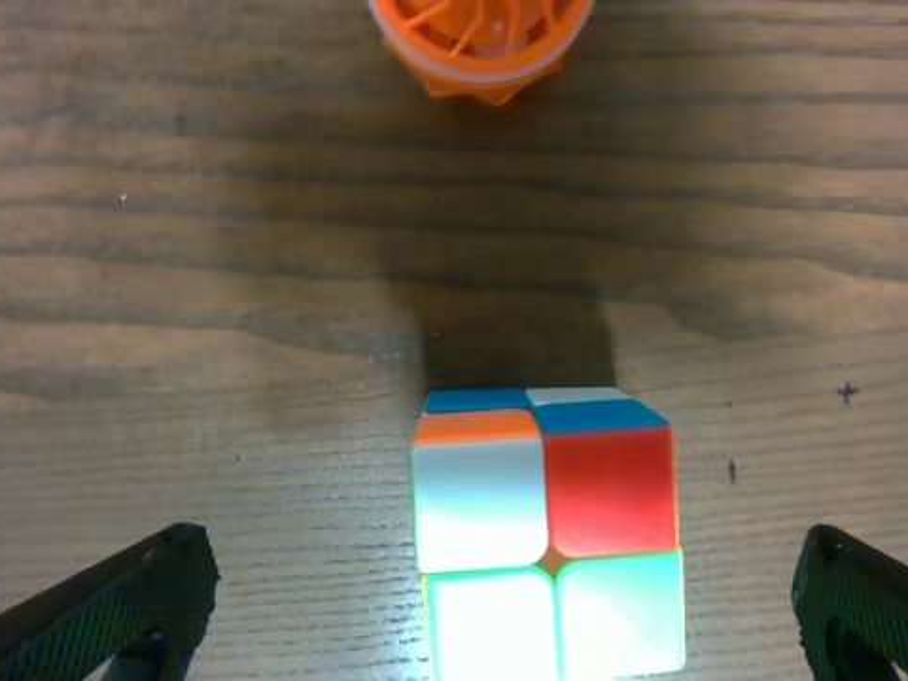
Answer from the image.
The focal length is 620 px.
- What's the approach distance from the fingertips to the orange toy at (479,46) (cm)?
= 7.9
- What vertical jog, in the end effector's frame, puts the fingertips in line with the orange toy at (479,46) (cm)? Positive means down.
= -7.1
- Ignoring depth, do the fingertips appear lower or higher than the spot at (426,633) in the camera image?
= higher
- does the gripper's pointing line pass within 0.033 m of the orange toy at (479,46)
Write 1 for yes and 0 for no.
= 0
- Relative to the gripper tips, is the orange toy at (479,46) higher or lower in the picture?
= higher
